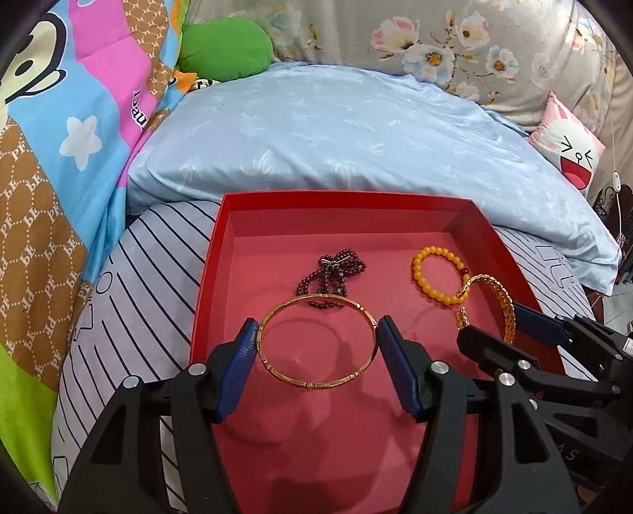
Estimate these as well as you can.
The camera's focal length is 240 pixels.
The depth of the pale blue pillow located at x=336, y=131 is 30 centimeters.
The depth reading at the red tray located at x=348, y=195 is 20 centimeters.
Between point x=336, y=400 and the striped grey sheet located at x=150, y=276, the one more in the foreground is point x=336, y=400.
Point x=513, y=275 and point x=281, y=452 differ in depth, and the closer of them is point x=281, y=452.
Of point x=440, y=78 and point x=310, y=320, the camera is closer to point x=310, y=320.
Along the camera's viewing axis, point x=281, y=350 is 15 centimeters out.
